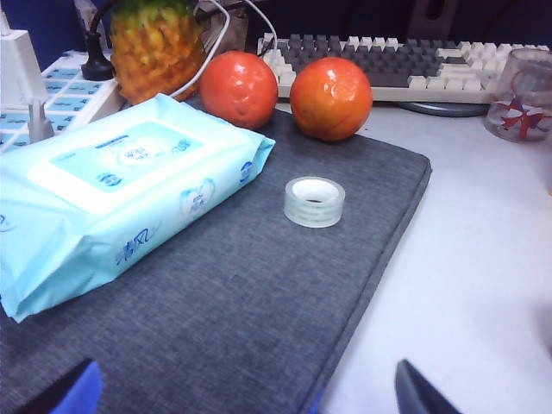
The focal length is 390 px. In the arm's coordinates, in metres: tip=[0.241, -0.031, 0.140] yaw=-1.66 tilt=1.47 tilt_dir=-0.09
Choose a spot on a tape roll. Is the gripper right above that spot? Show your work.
Tape roll: at (315, 200)
Going straight down, the gripper lands: below the picture
Error right in the picture ≈ 0.031 m
Error up in the picture ≈ 0.189 m
Picture right, in the arm's axes = (cos(yaw), sin(yaw)) = (cos(-1.66), sin(-1.66)) = (-0.089, -0.996)
Picture up, in the arm's axes = (-sin(yaw), cos(yaw)) = (0.996, -0.089)
Move = error right × picture right + error up × picture up = 0.031 × (-0.089, -0.996) + 0.189 × (0.996, -0.089) = (0.185, -0.048) m
New position = tip + move = (0.241, -0.031) + (0.185, -0.048) = (0.426, -0.079) m
Distance to move = √(0.185² + (-0.048)²) = 0.191 m
Lined up (within 0.02 m)? 0.191 ≥ 0.02, so no
